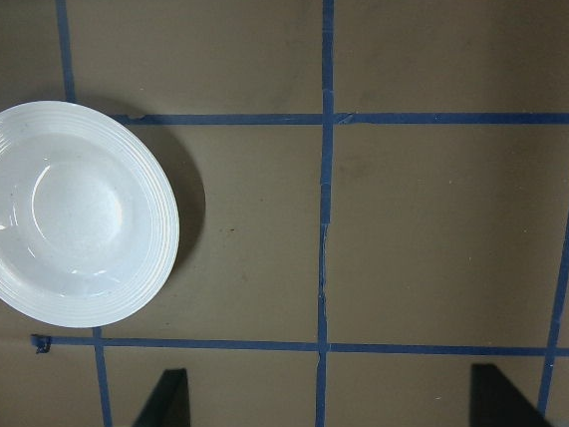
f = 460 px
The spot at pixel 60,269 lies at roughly 0.477 m from the camera.
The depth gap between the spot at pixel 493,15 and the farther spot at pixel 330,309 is 0.085 m.
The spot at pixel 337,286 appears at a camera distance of 0.474 m.
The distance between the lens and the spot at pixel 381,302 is 0.474 m.
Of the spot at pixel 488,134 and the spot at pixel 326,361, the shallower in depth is the spot at pixel 488,134.
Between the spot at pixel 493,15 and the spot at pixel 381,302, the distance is 0.289 m.
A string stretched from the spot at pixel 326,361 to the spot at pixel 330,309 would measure 0.061 m.
